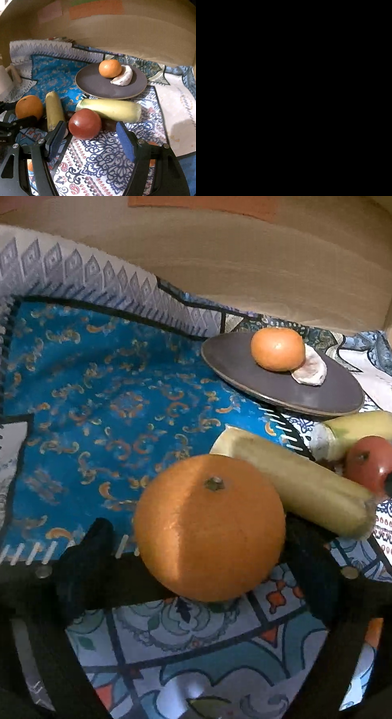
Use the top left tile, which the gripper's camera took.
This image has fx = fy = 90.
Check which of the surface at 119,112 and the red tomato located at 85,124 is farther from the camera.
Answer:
The surface at 119,112.
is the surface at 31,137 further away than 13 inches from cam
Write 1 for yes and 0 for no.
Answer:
0
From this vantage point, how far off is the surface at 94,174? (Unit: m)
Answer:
About 0.093 meters.
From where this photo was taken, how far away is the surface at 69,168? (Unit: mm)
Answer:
About 99 millimeters.
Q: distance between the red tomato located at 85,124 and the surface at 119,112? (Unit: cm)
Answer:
About 5.9 centimeters.
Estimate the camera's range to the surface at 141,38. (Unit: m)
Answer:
About 0.250 meters.
